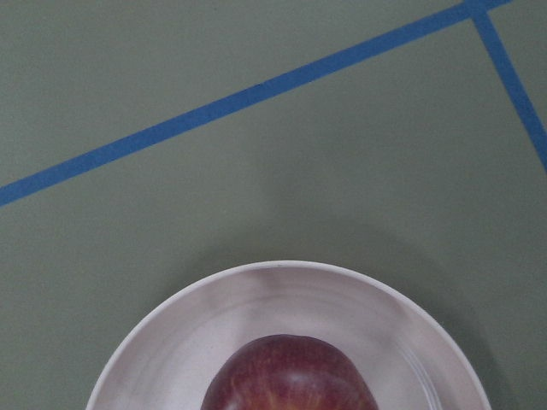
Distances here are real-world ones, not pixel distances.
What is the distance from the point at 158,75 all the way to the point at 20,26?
0.085 m

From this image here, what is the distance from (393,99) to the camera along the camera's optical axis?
226 millimetres

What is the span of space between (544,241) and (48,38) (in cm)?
30.4

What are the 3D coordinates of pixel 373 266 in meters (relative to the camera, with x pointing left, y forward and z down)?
(-0.055, 0.220, 0.033)

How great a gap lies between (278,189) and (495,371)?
155 millimetres

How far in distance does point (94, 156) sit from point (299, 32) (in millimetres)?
136

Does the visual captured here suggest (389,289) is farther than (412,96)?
No

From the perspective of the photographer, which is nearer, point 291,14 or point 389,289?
point 389,289

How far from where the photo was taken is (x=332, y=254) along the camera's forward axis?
0.721 ft

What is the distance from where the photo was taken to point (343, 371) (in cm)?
16.1

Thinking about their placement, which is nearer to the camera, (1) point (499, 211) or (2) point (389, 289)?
(2) point (389, 289)

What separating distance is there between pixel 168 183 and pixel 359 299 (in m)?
0.120

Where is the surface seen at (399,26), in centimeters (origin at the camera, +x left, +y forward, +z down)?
(-7.3, 23.0, -10.4)

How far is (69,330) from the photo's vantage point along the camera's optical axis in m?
0.216

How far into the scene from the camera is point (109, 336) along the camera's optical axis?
0.707ft

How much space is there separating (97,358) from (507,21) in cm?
30.1

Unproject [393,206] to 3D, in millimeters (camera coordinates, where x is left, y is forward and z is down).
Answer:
(-67, 222, 0)

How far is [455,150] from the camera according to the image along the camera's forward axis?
0.737ft

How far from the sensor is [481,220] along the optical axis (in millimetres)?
222

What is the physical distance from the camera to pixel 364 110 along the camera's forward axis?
226 mm

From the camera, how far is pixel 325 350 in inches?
6.67
